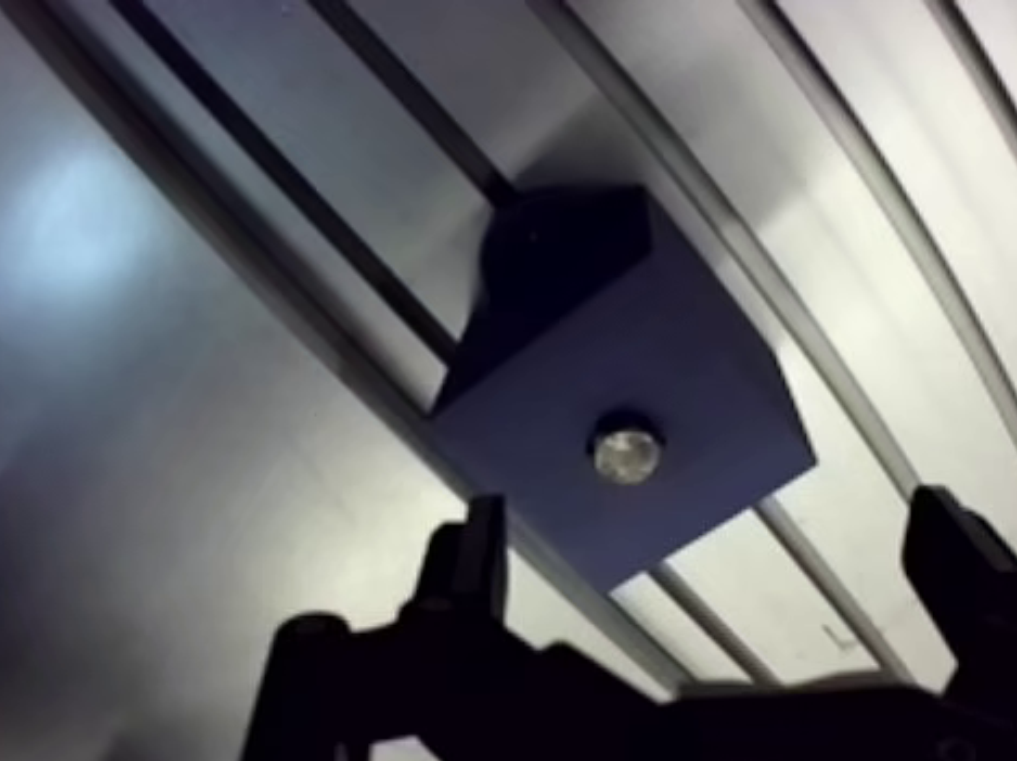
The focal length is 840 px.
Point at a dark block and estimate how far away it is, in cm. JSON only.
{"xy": [612, 332], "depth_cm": 20.1}
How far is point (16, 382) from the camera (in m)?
0.283
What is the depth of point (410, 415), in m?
0.291
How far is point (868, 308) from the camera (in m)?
0.266
